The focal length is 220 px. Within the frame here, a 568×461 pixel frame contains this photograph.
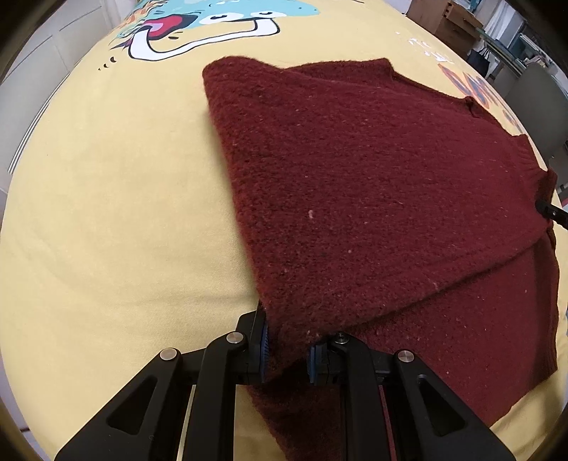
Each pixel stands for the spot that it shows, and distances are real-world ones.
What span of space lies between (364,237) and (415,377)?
0.073 meters

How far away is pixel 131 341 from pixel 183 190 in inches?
3.52

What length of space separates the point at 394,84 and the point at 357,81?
1.69 inches

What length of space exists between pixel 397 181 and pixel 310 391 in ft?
0.424

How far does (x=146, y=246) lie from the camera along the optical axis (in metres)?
0.100

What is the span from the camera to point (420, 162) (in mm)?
129

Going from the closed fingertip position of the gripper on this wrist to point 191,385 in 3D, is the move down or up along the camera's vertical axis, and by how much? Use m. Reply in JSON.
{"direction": "down", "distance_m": 0.020}

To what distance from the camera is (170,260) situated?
100 millimetres

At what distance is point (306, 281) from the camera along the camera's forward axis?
0.094 metres

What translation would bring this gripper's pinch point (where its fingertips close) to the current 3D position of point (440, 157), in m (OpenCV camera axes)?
(0.126, -0.102, 0.006)

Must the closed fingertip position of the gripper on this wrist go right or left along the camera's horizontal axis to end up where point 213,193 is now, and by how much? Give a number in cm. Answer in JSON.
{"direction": "left", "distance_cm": 3.9}

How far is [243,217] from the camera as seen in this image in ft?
0.335

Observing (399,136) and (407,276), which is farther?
(399,136)

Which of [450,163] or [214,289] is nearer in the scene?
[214,289]

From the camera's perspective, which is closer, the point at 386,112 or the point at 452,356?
the point at 452,356

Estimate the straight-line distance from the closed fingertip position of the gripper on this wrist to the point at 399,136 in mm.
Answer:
139

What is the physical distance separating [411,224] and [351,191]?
0.138 ft

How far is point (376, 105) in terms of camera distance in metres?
0.136

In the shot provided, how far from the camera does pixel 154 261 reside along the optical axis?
0.099 meters

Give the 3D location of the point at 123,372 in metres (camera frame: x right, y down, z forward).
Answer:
(-0.093, 0.076, 0.081)

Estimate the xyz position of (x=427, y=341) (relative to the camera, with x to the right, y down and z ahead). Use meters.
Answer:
(0.081, 0.059, 0.095)

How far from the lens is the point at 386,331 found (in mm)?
96

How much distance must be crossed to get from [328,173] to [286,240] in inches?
1.83

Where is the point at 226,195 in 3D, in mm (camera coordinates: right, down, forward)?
(-31, -23, 111)

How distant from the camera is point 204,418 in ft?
0.135
